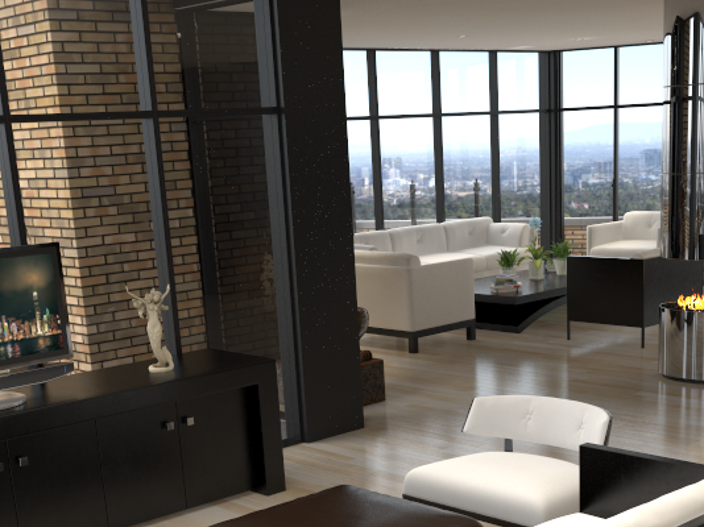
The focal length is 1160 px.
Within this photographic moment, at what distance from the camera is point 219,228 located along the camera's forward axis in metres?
6.93

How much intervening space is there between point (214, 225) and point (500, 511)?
2904 mm

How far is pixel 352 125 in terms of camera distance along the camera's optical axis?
509 inches

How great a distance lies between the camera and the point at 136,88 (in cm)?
655

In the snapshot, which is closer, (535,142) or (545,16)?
(545,16)

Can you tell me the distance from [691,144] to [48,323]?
15.5 ft

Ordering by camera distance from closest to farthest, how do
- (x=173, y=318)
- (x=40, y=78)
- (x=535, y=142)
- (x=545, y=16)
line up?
(x=40, y=78) → (x=173, y=318) → (x=545, y=16) → (x=535, y=142)

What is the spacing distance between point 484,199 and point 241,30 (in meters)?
7.74

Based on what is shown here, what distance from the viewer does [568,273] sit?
10356 millimetres

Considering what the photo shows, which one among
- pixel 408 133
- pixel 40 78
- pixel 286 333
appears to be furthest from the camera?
pixel 408 133

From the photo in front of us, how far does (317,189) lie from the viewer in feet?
23.9

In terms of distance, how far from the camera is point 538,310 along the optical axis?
1106 cm

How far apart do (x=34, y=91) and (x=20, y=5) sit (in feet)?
1.32

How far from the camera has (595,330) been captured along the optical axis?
10866 mm

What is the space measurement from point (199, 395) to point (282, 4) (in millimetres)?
2450

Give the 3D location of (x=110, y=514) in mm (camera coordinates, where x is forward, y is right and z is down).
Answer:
(5679, -1202, 1233)

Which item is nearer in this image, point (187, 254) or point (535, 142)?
point (187, 254)

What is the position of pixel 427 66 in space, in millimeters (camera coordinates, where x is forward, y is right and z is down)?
(13645, 858, -2173)

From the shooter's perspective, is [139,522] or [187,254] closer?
[139,522]

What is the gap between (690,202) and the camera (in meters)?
8.28

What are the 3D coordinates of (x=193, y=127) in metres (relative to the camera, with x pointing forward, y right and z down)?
(6.80, -0.89, -0.75)

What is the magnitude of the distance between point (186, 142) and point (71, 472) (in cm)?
211

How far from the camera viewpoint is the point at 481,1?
28.9 feet
